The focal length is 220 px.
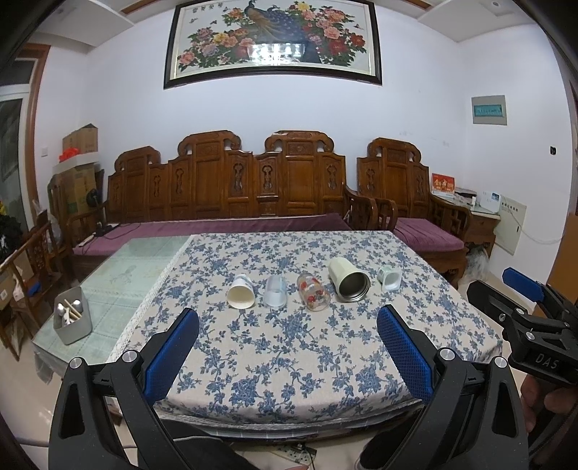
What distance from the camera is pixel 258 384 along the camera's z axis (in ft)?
1.13

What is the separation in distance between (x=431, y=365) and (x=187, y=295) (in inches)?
24.87

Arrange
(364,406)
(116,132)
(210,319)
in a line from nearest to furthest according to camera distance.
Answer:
(364,406)
(210,319)
(116,132)

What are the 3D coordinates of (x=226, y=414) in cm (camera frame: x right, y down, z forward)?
(-11.1, 29.8, 29.7)

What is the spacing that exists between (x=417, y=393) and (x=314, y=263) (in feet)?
2.30

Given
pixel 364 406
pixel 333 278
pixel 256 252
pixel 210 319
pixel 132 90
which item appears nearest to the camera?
pixel 364 406

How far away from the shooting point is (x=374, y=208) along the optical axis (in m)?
1.10

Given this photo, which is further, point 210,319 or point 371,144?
point 371,144

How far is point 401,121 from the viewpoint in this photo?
150.6 cm

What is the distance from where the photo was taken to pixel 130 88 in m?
1.24

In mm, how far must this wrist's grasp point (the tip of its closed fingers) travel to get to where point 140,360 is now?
89

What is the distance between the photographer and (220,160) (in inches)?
61.15

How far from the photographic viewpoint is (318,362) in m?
0.40

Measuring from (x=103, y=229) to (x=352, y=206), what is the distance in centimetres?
197.0

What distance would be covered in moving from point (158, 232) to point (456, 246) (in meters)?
2.03

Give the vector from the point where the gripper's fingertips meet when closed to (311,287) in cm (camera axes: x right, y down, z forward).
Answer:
(5.5, 6.9, 41.0)

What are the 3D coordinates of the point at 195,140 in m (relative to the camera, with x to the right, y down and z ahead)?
(-0.731, -0.825, 1.498)

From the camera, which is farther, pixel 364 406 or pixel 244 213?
pixel 244 213

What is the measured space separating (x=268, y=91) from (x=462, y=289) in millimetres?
2167

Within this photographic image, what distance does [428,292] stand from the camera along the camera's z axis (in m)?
0.59

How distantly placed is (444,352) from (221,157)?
174.4 centimetres

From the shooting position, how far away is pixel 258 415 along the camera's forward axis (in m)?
0.30

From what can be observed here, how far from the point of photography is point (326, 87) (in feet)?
4.62

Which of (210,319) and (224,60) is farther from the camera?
(224,60)

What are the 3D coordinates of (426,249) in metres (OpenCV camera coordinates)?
(0.828, 0.023, 1.156)

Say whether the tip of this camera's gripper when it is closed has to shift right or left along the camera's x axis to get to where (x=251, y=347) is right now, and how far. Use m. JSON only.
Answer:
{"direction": "left", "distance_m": 0.079}

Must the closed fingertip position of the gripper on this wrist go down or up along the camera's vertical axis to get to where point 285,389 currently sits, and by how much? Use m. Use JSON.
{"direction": "down", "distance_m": 0.220}
